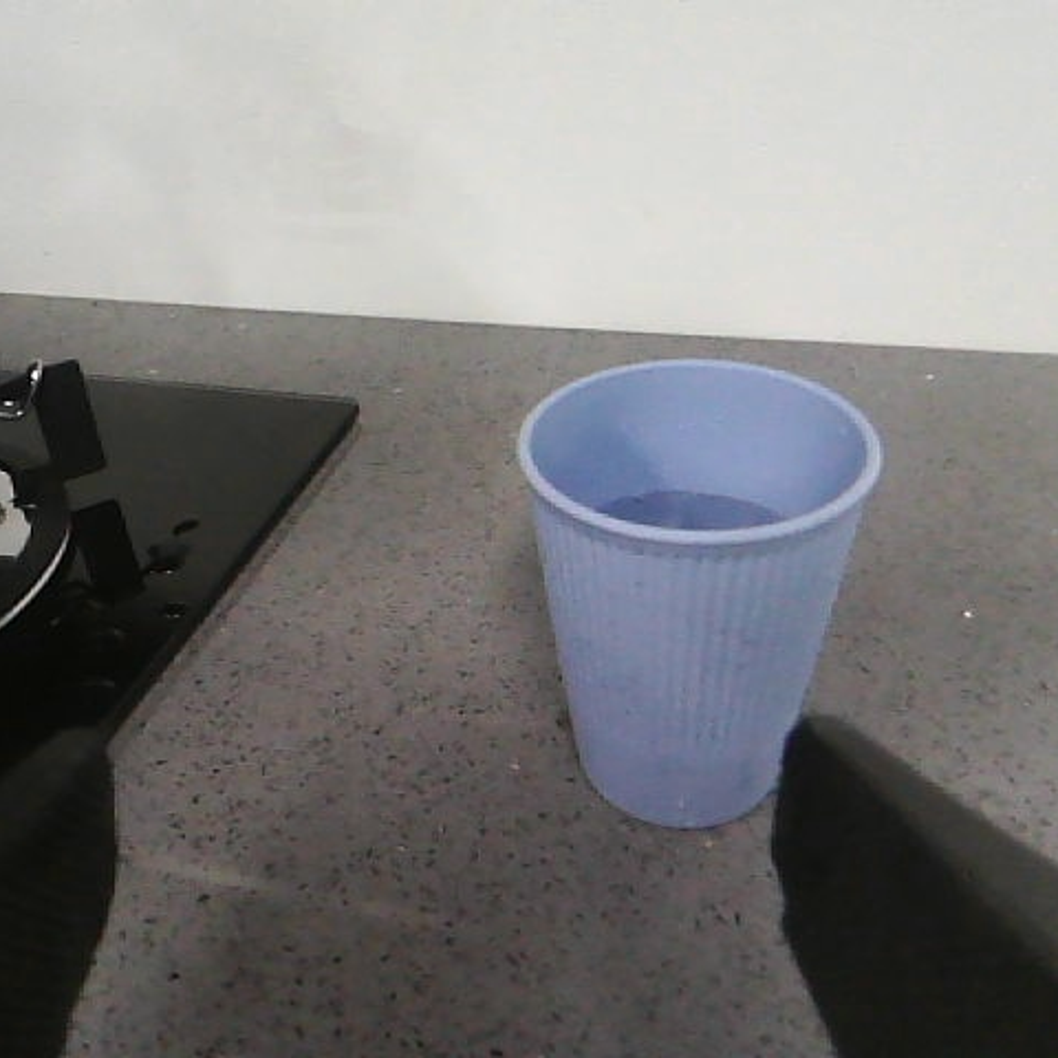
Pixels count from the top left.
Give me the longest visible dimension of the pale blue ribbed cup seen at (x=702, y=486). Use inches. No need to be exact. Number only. 5
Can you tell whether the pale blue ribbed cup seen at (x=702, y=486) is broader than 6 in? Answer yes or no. no
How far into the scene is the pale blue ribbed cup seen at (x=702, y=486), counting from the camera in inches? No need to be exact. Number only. 12
